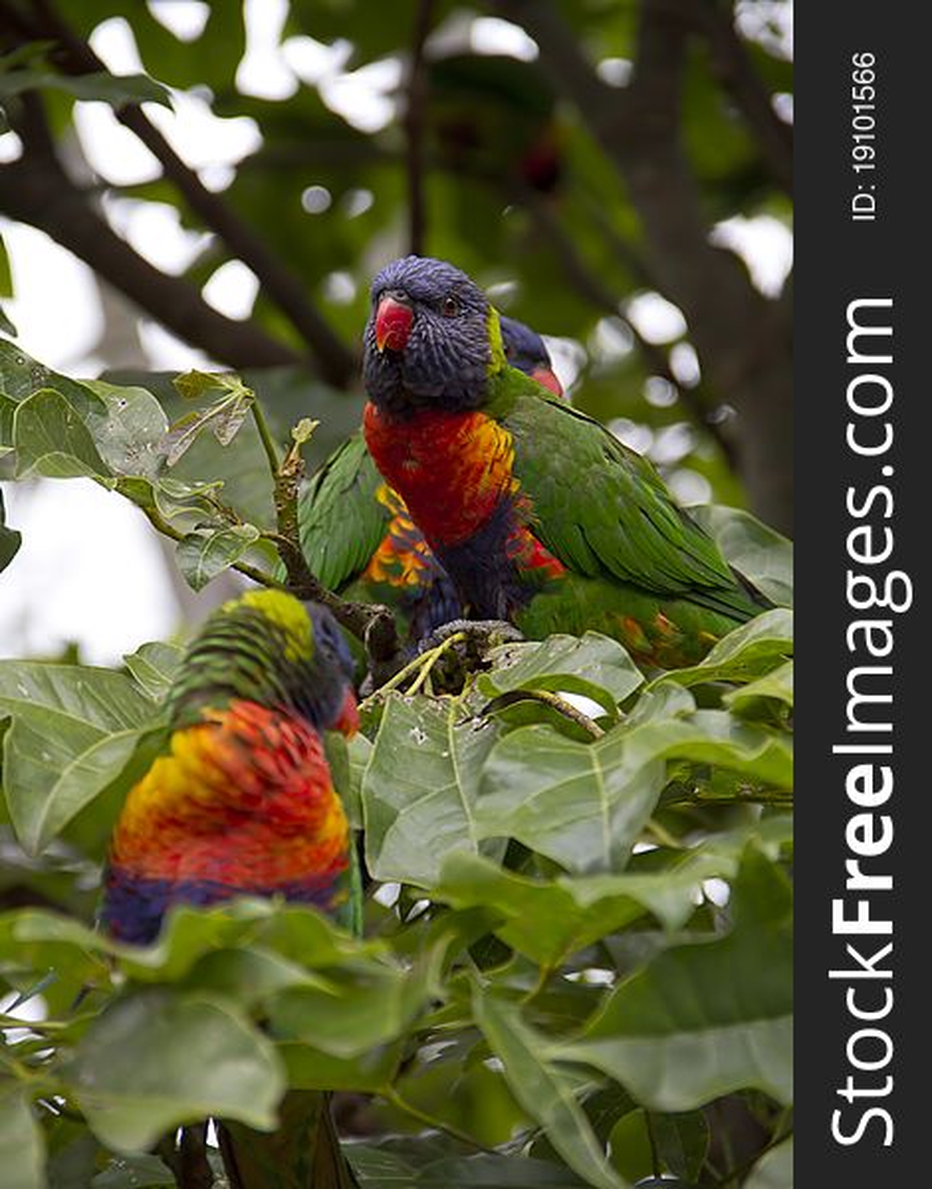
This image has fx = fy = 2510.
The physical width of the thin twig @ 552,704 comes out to 0.3 cm.
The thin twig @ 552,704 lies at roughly 72.8 cm from the camera.
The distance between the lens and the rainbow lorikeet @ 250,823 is 68.1 cm.
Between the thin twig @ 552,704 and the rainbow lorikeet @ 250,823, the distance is 10.1 cm.
